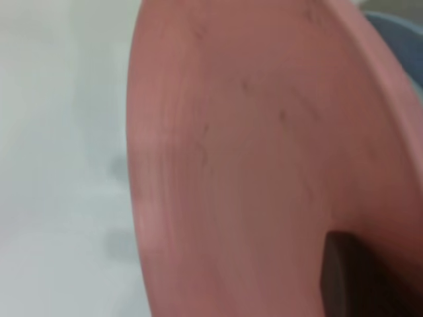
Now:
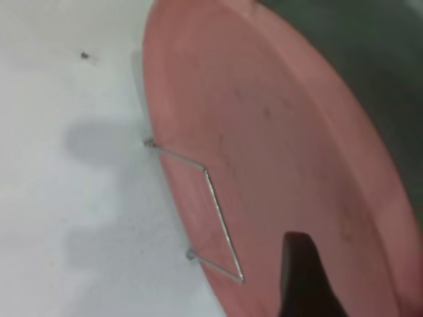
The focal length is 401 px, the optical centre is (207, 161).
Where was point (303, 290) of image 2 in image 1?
on the gripper
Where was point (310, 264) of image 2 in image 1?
on the gripper
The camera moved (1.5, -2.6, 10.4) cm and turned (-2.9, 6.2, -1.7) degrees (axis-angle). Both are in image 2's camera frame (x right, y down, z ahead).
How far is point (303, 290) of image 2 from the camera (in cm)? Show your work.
Match in image 1: it moves with the camera, so can't triangulate
Depth by eye ≈ 9.1 cm
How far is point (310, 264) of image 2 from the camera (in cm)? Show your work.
Match in image 1: it moves with the camera, so can't triangulate
Depth by eye ≈ 10.3 cm
